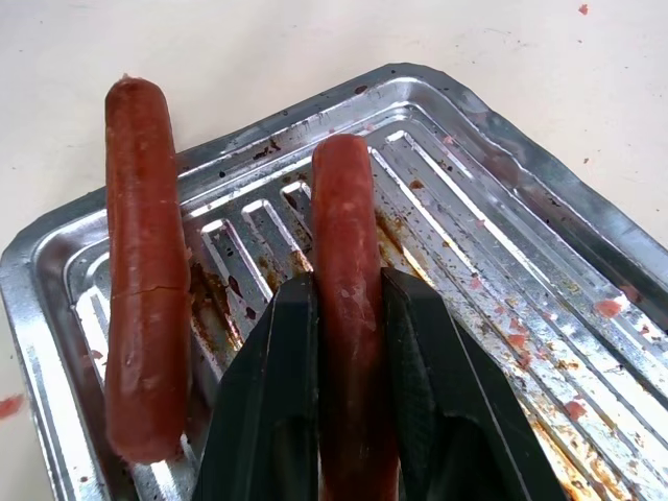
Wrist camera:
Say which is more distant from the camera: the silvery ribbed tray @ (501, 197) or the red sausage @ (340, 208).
the silvery ribbed tray
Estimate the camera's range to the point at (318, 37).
17.0 cm
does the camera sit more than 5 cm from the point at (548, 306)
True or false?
true
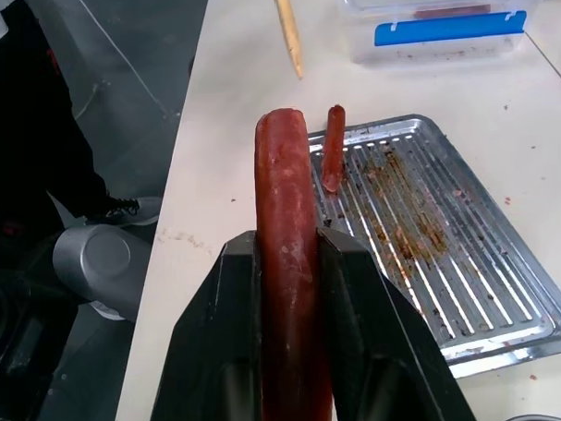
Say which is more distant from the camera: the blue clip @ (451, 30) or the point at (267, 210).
the blue clip @ (451, 30)
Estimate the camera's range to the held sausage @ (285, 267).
8.3 cm
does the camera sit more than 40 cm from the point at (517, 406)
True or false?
false
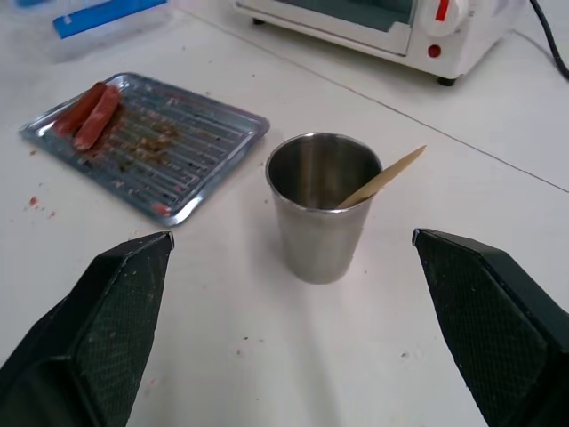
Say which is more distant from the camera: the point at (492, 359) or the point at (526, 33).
the point at (526, 33)
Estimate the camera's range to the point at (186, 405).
18.8 cm
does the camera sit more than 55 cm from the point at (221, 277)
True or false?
false
